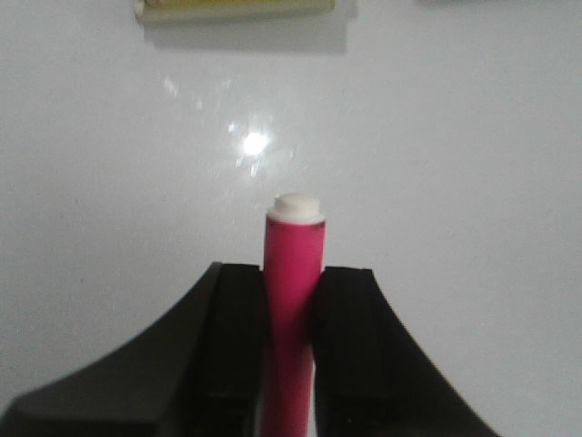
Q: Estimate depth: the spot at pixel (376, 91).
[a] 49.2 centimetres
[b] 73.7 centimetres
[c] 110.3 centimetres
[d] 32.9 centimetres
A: [d] 32.9 centimetres
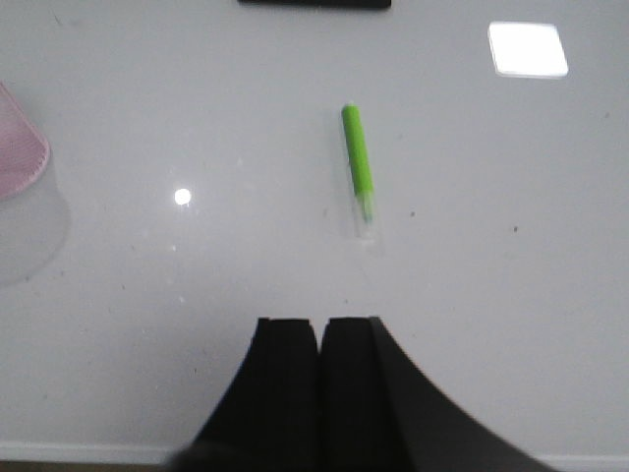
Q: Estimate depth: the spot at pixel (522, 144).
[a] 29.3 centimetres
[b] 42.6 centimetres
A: [b] 42.6 centimetres
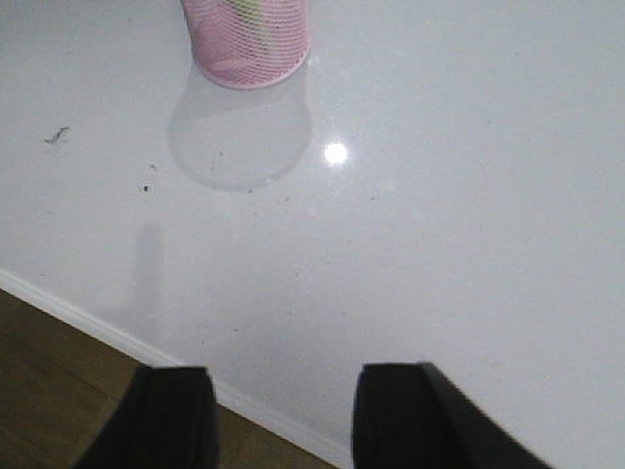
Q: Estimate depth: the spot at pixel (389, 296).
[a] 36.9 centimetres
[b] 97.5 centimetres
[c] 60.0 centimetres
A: [a] 36.9 centimetres
